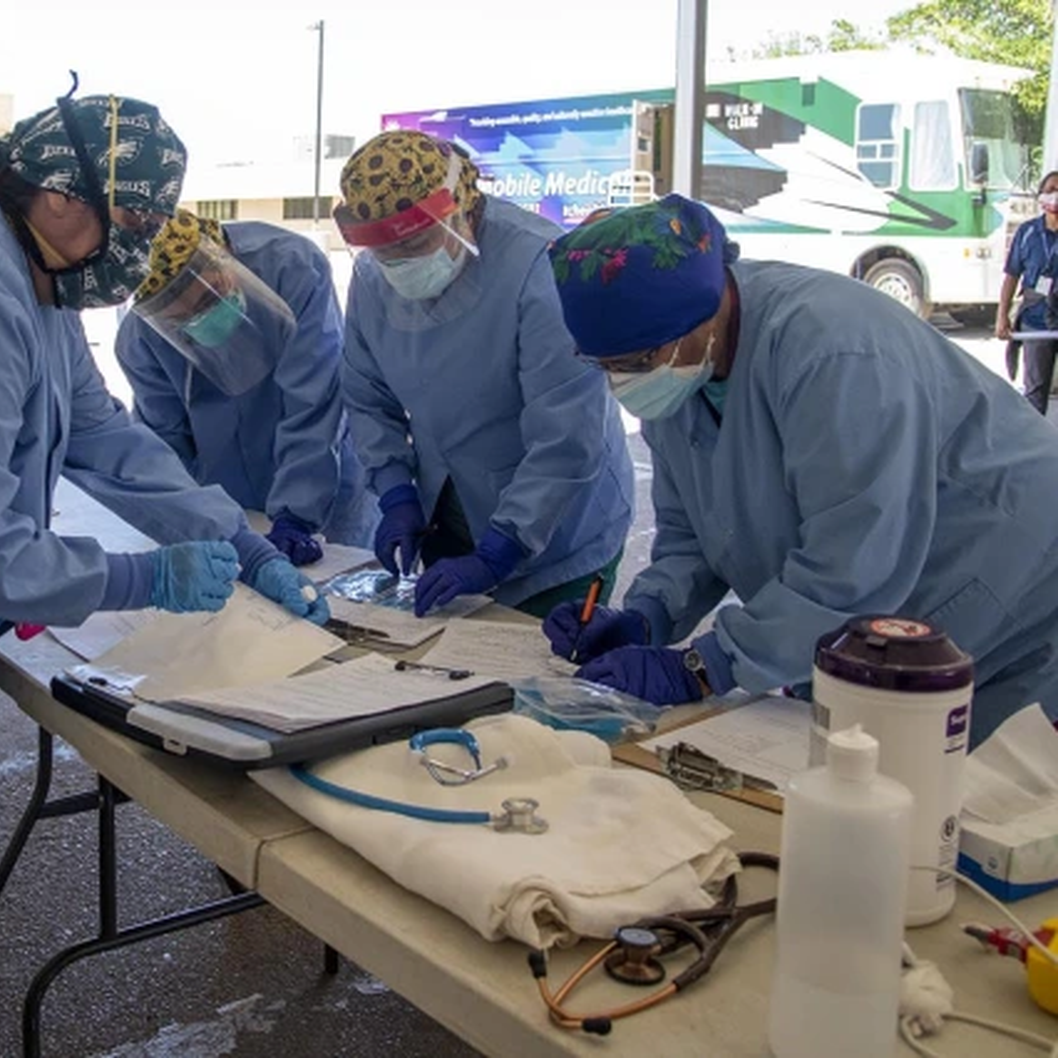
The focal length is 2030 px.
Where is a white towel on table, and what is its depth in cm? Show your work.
Pixel: (525, 872)
Edge pixels: (252, 773), (738, 868)
Apparent size = √((738 − 252)² + (868 − 773)²) = 495 px
Physical size ≈ 36.0 cm
Depth = focal length × physical size / apparent size = 2030 × 36.0 / 495 = 147.6 cm
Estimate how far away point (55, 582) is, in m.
1.811
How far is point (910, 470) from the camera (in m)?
1.775
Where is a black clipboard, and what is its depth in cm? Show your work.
Pixel: (259, 738)
Edge pixels: (55, 699), (512, 704)
Apparent size = √((512 − 55)² + (704 − 699)²) = 457 px
Physical size ≈ 37.7 cm
Depth = focal length × physical size / apparent size = 2030 × 37.7 / 457 = 167.5 cm
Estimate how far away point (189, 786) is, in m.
1.685
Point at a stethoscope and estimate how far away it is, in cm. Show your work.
Pixel: (448, 778)
Edge pixels: (291, 768), (537, 803)
Apparent size = √((537 − 291)² + (803 − 768)²) = 248 px
Physical size ≈ 18.4 cm
Depth = focal length × physical size / apparent size = 2030 × 18.4 / 248 = 150.6 cm
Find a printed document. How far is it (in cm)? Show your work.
Pixel: (334, 694)
Edge pixels: (185, 704), (492, 681)
Apparent size = √((492 − 185)² + (704 − 681)²) = 308 px
Physical size ≈ 26.9 cm
Depth = focal length × physical size / apparent size = 2030 × 26.9 / 308 = 177.3 cm
